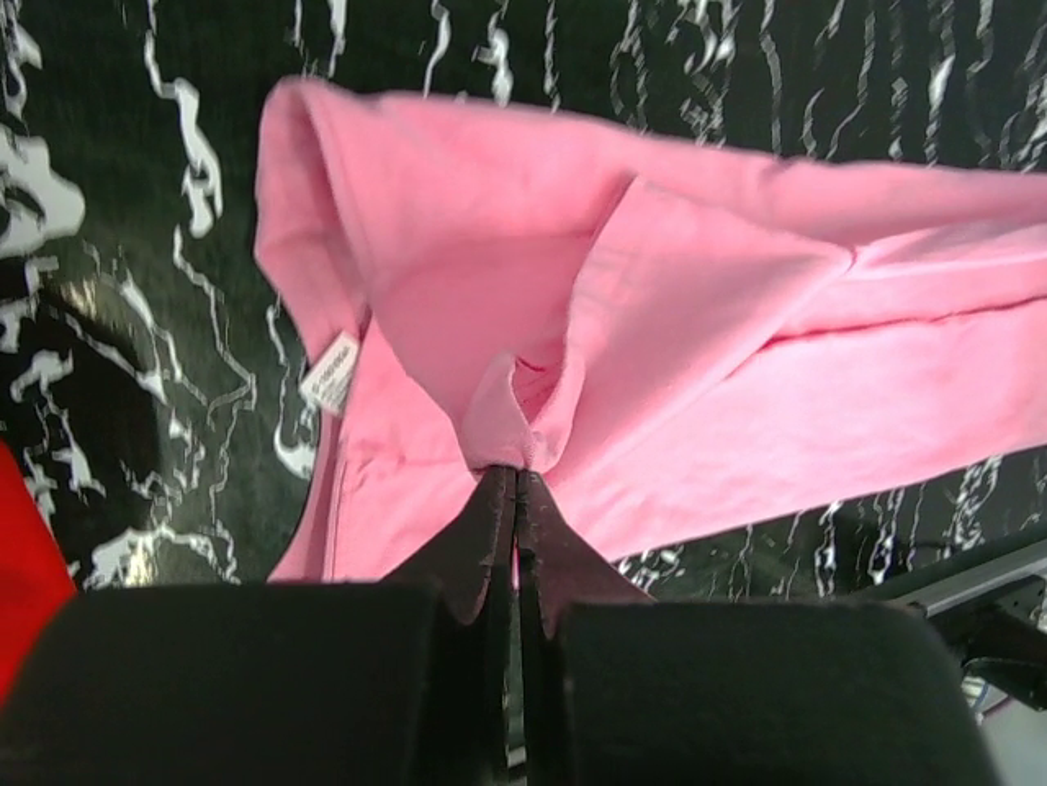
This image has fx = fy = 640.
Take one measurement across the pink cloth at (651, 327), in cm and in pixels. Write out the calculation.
Physical size ~ 22.5 cm
Endpoints: (651, 136), (651, 547)
Size in the image = 547 - 136 = 411 px
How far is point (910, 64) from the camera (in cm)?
38.2
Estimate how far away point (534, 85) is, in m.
0.285
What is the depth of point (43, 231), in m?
0.221
